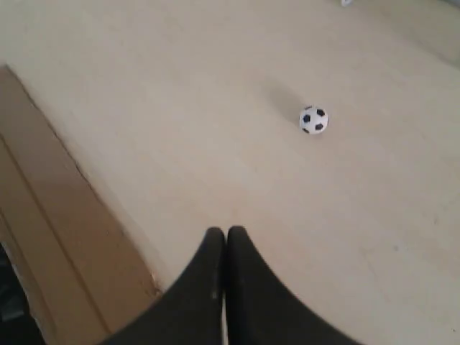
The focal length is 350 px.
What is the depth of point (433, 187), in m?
0.40
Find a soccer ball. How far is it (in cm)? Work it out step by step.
Position in the image: (313, 120)
Edge pixels: (300, 120), (328, 120)
Span in the image = 328 - 300 = 28 px
Actual span ≈ 3.4 cm
Distance = focal length * actual span / span in the image = 350 * 3.4 / 28 = 42.5 cm
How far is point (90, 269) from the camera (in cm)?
41.8
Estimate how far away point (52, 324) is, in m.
0.40
